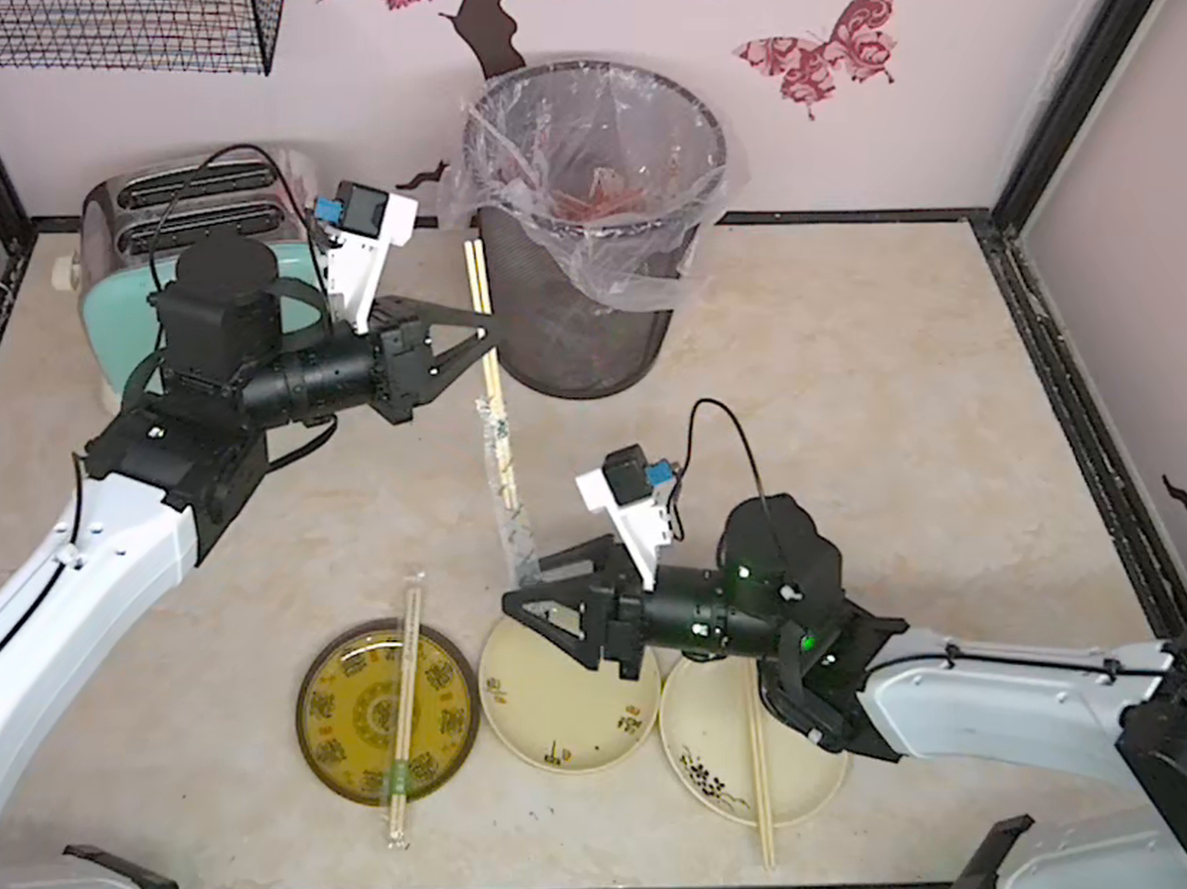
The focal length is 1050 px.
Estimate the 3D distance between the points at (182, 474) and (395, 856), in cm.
41.9
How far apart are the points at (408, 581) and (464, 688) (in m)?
0.106
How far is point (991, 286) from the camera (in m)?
1.181
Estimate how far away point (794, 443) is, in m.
1.047
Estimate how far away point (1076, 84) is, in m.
1.113
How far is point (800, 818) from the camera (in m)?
0.805
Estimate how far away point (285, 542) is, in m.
0.966
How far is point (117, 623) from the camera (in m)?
0.521
